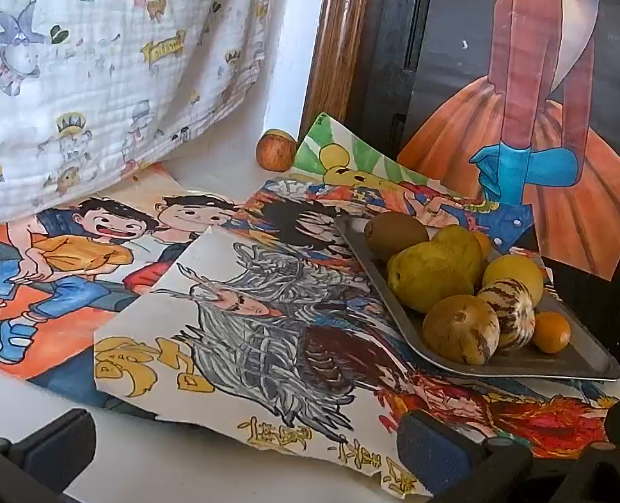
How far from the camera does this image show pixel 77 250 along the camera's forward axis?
33.3cm

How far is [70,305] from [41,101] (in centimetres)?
15.2

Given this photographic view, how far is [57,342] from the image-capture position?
222 mm

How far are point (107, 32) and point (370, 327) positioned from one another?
12.10 inches

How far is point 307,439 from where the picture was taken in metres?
0.186

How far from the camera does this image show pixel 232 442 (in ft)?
0.619

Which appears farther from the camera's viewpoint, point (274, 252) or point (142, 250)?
point (274, 252)

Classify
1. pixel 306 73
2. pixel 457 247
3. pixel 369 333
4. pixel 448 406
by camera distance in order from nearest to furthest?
pixel 448 406 < pixel 369 333 < pixel 457 247 < pixel 306 73

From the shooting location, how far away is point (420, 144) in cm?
102.8

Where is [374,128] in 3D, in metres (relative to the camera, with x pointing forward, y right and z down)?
(1.043, 0.149, -0.277)

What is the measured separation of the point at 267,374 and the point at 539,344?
24.2 centimetres

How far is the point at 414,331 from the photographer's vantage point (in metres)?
0.313

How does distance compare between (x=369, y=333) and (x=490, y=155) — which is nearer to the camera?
(x=369, y=333)

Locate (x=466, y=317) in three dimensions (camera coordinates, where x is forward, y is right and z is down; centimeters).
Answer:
(29.5, 10.2, 4.1)

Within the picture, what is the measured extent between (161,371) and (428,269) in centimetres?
21.8

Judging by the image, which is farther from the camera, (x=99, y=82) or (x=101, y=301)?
(x=99, y=82)

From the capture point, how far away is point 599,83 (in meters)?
0.882

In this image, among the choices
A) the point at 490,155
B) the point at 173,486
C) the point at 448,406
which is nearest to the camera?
the point at 173,486

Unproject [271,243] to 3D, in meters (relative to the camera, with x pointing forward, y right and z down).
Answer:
(0.435, -0.035, -0.008)

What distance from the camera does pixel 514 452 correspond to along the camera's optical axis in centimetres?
8.7

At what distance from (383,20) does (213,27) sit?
56.4cm

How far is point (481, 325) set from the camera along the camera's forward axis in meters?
0.289

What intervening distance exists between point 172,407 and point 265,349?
0.277ft
